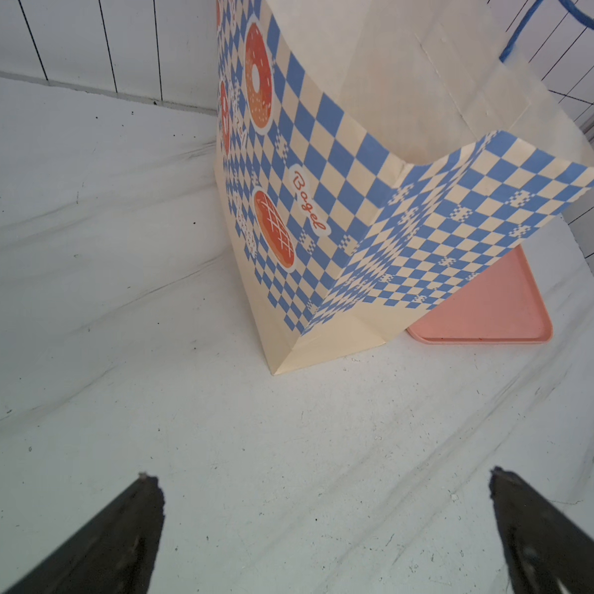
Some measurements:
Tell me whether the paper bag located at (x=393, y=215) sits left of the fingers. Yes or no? no
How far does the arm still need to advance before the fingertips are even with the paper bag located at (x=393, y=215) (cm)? about 8.4 cm
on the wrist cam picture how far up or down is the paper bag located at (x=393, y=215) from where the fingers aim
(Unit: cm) 5.2 cm up
